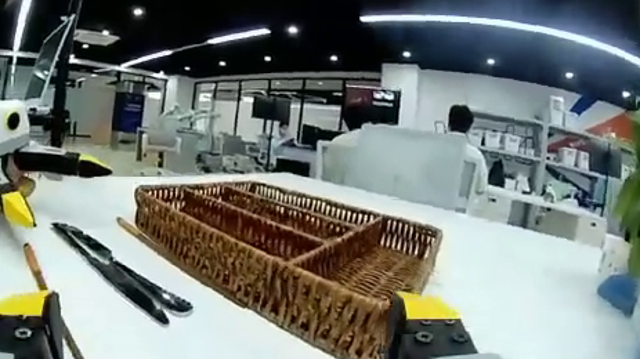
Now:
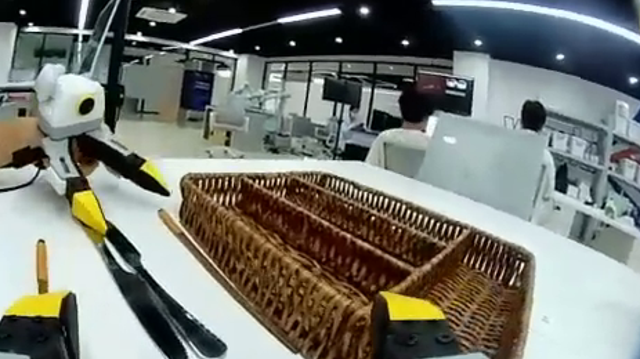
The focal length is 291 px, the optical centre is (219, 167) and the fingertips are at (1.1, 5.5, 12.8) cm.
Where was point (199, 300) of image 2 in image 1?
[165, 277]
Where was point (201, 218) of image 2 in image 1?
[155, 220]
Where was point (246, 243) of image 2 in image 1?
[196, 232]
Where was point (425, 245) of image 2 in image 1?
[342, 228]
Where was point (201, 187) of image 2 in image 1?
[151, 196]
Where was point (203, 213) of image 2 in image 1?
[157, 215]
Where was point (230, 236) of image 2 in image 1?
[182, 229]
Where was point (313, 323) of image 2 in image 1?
[252, 281]
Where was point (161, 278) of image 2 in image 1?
[131, 266]
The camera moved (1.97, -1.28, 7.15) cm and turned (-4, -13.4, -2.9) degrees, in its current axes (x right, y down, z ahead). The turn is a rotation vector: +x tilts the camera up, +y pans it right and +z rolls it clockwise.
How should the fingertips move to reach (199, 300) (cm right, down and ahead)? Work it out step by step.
In image 1: (165, 277)
Lens distortion: small
Corrected for the turn = (165, 277) rotated by (4, 13.4, 2.9) degrees = (229, 252)
Parallax in y = 252 - 300 = -48 px
Pixels from centre = 252 - 167 = 85 px
Depth = (focal length * move down - pixels from centre * move ahead) / parallax = (291 * (-1.28) - 85 * 7.15) / (-48) = (-372.48 - 607.75) / (-48) = -980.23 / (-48) = 20.4 cm
Right of the camera ~ -1.5 cm
Down from the camera ~ 10.1 cm
From the fingertips = (right, down, depth) - fingertips = (-1.5, 10.1, 20.4) - (1.1, 5.5, 12.8) = (-2.6, 4.6, 7.6) cm
Between the fingers? no
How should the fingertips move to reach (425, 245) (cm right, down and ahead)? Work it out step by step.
In image 1: (342, 228)
Lens distortion: too large to triangulate
Estimated depth ~ 22.8 cm
Right of the camera ~ 20.3 cm
Down from the camera ~ 7.7 cm
From the fingertips = (right, down, depth) - fingertips = (20.3, 7.7, 22.8) - (1.1, 5.5, 12.8) = (19.2, 2.2, 10.0) cm
Between the fingers? no
